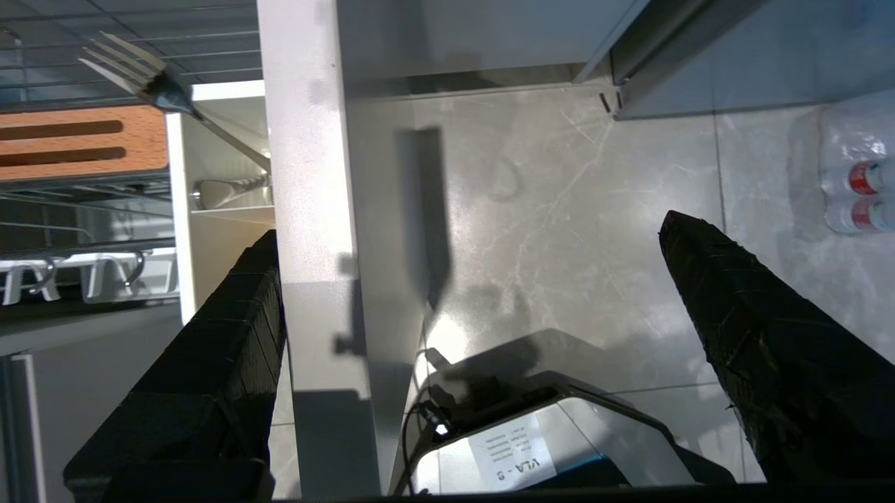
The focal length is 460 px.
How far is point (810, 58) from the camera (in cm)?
61.4
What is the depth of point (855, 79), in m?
0.719
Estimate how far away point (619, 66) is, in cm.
78.5
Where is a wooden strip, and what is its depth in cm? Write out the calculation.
Location: (77, 140)
Endpoints: (80, 109), (84, 175)
Apparent size = √((84 - 80)² + (175 - 109)²) = 66 px
Actual size ≈ 4.1 cm
Depth = focal length × actual size / apparent size = 460 × 4.1 / 66 = 28.6 cm
